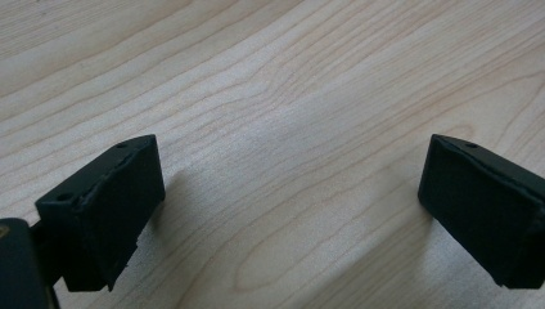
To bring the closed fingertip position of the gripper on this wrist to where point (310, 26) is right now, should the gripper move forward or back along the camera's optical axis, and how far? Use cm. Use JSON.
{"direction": "forward", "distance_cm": 1.8}

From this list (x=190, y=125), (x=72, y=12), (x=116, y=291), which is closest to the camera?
(x=116, y=291)

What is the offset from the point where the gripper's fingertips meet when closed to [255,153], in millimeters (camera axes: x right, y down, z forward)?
(-16, -2, -6)

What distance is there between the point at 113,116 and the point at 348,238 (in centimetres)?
10.1

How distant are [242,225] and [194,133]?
4.0cm

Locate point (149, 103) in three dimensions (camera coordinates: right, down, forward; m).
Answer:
(-0.050, -0.021, 0.113)

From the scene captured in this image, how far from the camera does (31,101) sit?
113 mm

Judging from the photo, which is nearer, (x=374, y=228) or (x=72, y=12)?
(x=374, y=228)

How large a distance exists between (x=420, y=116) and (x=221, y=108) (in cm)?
8.0

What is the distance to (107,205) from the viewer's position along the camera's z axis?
62 mm

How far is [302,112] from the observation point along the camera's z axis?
0.368 feet

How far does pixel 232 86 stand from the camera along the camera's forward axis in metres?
0.117

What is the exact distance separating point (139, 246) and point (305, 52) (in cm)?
10.1

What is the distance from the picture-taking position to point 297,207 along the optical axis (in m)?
0.098

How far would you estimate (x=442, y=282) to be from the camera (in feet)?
0.291

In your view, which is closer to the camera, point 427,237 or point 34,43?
point 427,237

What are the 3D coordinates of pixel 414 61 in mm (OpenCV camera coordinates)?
(63, -42, 123)

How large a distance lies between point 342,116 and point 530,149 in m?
0.073

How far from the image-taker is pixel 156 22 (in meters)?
0.129

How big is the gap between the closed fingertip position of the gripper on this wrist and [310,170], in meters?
0.010

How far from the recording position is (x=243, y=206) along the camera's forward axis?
0.322 ft

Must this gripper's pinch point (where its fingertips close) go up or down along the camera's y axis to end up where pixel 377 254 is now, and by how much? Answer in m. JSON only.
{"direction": "down", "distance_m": 0.031}

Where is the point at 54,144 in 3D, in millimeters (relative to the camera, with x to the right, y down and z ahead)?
(-84, -4, 106)

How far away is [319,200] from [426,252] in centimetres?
3.9

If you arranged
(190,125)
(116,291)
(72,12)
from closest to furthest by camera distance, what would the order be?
1. (116,291)
2. (190,125)
3. (72,12)

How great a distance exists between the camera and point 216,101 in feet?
0.374

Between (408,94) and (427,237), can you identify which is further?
(408,94)
